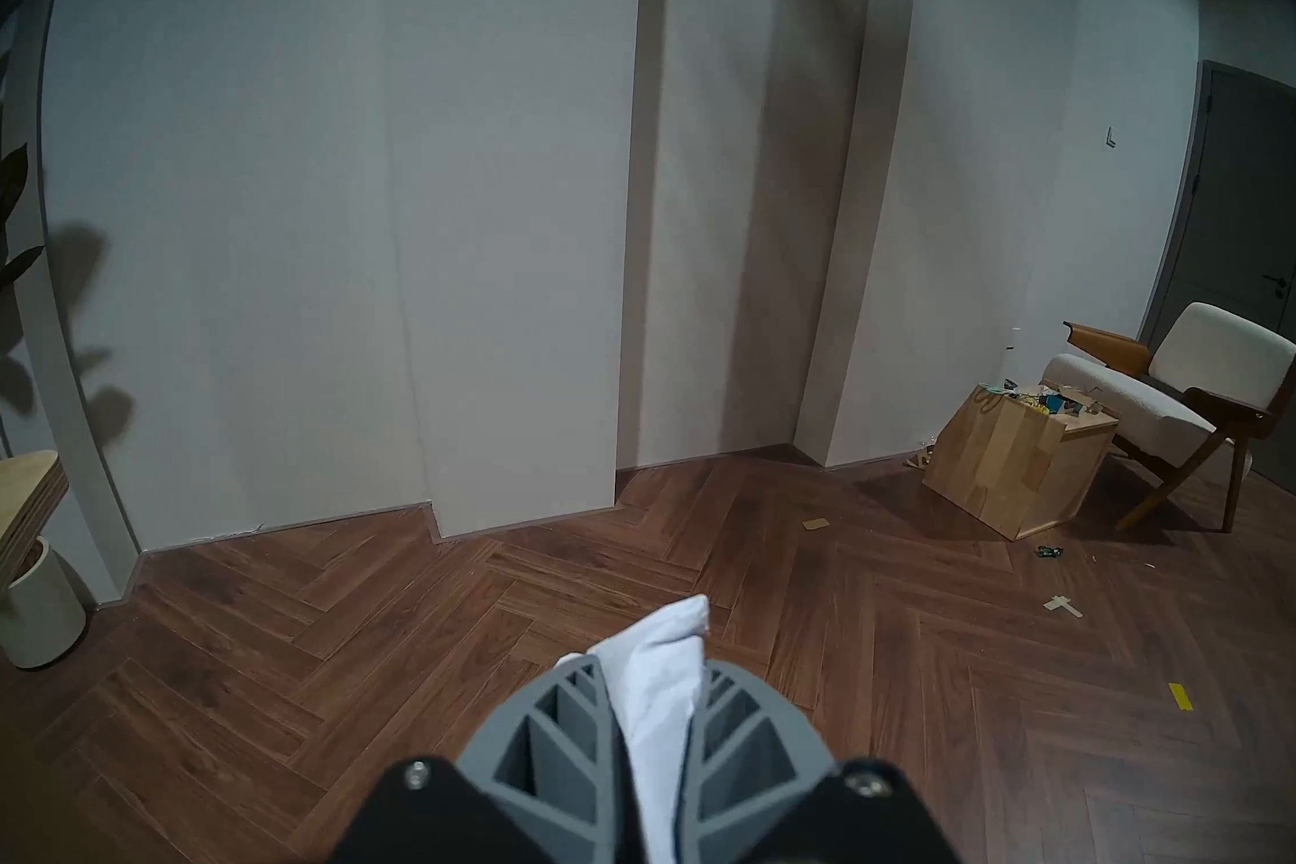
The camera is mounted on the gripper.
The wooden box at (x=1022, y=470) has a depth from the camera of 155.1 centimetres.
